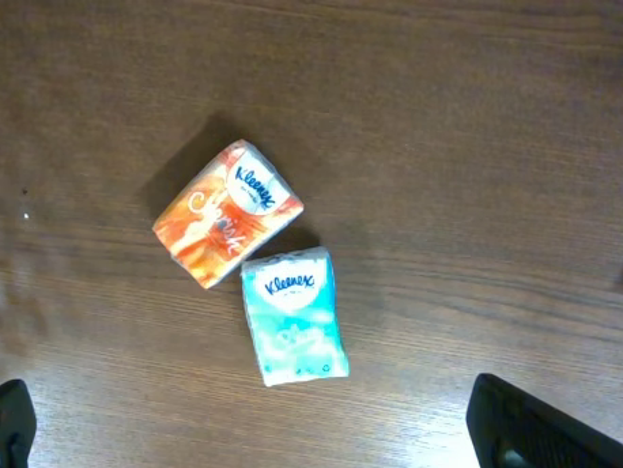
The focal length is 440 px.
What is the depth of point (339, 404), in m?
0.295
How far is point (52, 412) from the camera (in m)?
0.314
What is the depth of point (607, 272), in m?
0.265
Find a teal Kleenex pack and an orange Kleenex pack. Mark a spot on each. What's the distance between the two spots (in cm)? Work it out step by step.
Teal Kleenex pack: pixel (291, 316), depth ≈ 25.4 cm
Orange Kleenex pack: pixel (230, 212), depth ≈ 25.2 cm
Difference in the image plane ≈ 6.9 cm
Depth difference = 25.4 - 25.2 = 0.2 cm
Total distance = √(difference in the image plane² + depth difference²) = √(6.9² + 0.2²) = 6.9 cm
